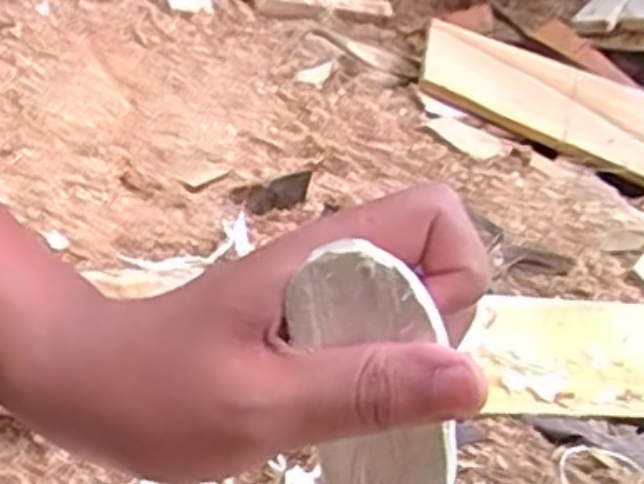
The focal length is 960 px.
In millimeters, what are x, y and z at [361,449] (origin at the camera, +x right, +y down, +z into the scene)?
(11, 58, 265)

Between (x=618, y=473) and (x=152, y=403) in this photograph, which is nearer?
(x=152, y=403)

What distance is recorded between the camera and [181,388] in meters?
0.252

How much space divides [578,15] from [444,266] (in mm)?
1007

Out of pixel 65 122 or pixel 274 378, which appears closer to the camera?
pixel 274 378

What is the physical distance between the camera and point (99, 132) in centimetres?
81.4

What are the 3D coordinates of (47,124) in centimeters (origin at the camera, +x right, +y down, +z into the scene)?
(-23.4, -10.0, 81.7)

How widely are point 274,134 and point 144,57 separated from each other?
0.515 ft

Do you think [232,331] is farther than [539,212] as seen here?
No

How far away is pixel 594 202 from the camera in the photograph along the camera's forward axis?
823 millimetres

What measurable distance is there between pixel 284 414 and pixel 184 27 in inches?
32.74

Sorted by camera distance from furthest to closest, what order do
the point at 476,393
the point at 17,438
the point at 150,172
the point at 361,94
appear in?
the point at 361,94, the point at 150,172, the point at 17,438, the point at 476,393

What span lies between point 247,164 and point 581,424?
377mm

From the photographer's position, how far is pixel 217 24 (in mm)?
1047

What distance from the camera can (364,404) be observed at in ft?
0.800

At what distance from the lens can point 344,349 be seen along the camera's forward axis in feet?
0.828

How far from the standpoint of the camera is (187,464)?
10.27 inches

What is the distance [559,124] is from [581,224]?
8.24 inches

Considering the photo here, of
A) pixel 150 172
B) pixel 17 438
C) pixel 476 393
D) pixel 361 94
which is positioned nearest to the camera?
pixel 476 393

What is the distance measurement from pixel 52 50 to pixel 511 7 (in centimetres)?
61.1

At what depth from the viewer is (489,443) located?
0.551 m

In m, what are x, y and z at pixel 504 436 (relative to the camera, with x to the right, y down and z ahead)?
(0.108, 0.115, 0.563)

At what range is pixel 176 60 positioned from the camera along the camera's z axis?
94.6 centimetres
